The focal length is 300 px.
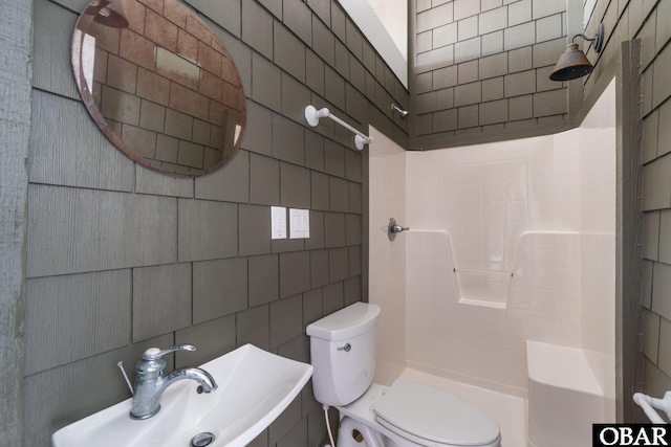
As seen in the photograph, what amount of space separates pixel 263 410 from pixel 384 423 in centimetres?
73

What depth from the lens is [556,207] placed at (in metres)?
2.01

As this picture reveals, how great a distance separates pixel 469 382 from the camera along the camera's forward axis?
86.8 inches

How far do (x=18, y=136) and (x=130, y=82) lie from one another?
0.91 ft

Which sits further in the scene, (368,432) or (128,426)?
(368,432)

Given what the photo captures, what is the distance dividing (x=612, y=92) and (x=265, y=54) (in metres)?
1.43

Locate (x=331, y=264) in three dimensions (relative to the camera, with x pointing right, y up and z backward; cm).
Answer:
(-2, -21, -150)

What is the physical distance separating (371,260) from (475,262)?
3.00ft

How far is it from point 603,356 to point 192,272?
182 cm

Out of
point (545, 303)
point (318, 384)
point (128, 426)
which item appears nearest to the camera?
point (128, 426)

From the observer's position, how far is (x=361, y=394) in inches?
54.4

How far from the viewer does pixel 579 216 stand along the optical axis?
192 cm

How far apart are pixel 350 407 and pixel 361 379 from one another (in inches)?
5.3

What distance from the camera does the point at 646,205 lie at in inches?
40.5

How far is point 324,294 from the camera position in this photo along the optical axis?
1.44 m

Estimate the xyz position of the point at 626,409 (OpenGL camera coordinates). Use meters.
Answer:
(1.07, -0.69, -1.09)

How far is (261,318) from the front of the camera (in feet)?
3.57

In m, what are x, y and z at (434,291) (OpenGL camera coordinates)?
(0.78, -0.54, -2.33)

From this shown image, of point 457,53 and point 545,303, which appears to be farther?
point 457,53

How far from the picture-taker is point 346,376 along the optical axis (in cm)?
129

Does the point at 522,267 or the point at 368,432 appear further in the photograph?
the point at 522,267

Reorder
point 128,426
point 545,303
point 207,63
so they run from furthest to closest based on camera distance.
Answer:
point 545,303, point 207,63, point 128,426

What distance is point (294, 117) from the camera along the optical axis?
125 cm
